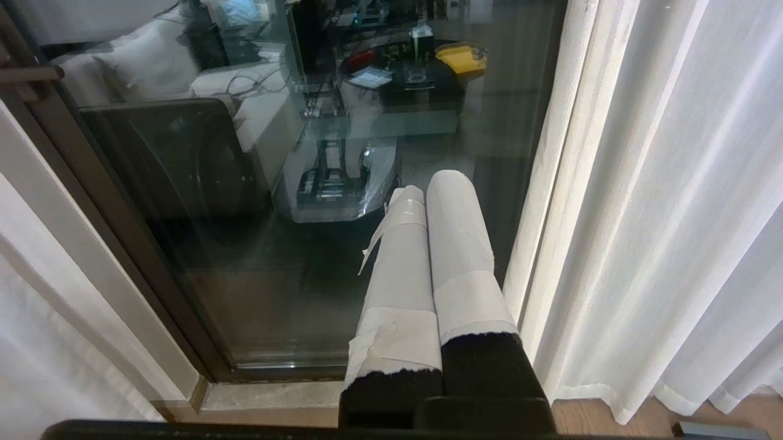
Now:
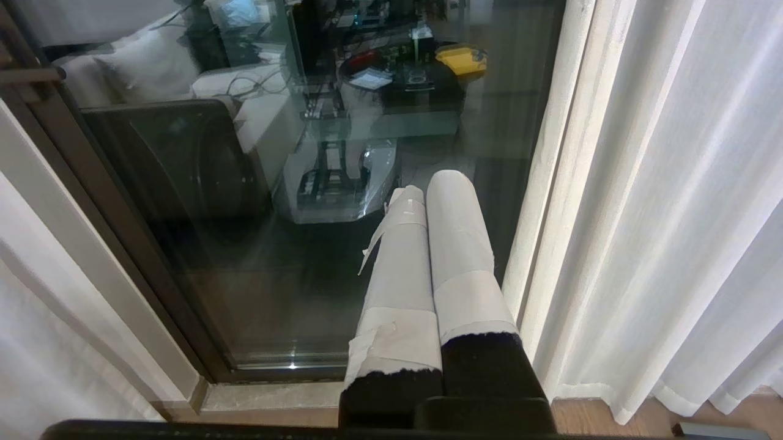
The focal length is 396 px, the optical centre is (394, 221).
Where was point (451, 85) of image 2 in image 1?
[451, 83]
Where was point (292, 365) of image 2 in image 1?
[292, 365]
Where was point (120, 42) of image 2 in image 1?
[119, 41]
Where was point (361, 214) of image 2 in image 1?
[360, 213]
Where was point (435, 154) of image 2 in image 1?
[435, 154]
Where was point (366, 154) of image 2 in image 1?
[365, 153]
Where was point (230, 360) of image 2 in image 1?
[230, 360]
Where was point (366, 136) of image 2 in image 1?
[365, 135]
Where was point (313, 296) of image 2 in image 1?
[313, 295]
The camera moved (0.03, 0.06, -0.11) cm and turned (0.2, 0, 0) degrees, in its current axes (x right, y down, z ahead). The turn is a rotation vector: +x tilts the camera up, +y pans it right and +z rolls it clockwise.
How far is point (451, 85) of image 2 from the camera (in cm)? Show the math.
Match in image 1: (451, 83)
Lens distortion: small
With the camera's turn undone = (451, 83) rotated by (-0.2, 0, 0) degrees = (451, 85)
Disparity in x = 451 − 451 = 0 px, too small to triangulate
Depth ≈ 68.6 cm
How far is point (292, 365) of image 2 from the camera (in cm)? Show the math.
Match in image 1: (292, 365)
Lens distortion: small
With the camera's turn undone = (292, 365) rotated by (-0.2, 0, 0) degrees = (292, 367)
Disparity in y = 367 − 365 = 2 px, too small to triangulate
Depth ≈ 124.2 cm
